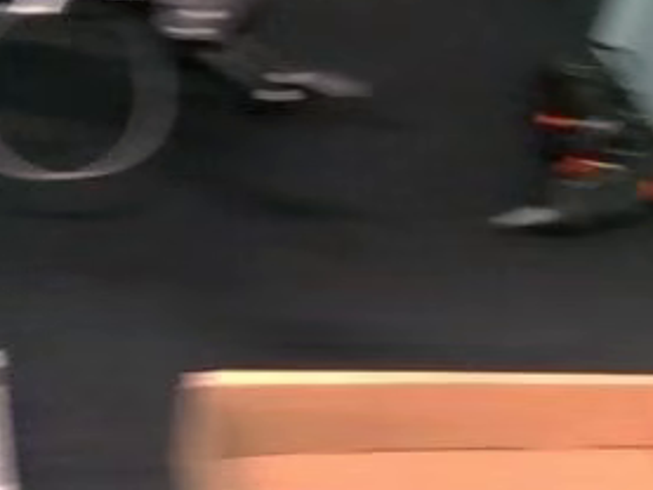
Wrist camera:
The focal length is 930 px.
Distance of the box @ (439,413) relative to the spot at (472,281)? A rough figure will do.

112 millimetres.

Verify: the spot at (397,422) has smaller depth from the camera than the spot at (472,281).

Yes.

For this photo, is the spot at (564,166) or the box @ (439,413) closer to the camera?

The box @ (439,413).

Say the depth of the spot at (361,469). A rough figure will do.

347 millimetres.

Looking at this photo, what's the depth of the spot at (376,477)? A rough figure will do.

346 millimetres.

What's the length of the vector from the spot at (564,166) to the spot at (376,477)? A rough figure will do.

248 millimetres.

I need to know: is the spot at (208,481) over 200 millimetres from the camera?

Yes.

